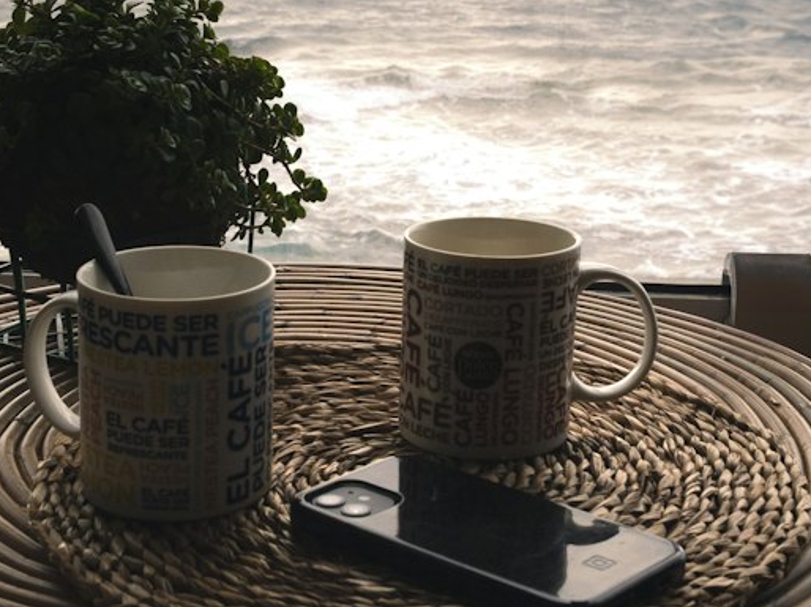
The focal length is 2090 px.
Which has the lower depth value, the spot at (221,144) or the black smartphone seen at (485,541)? The black smartphone seen at (485,541)
How far from the camera would you say the white ceramic mug seen at (169,382) is? 798 mm
Which one is deeper in the image, the spot at (141,505) or the spot at (155,153)? The spot at (155,153)
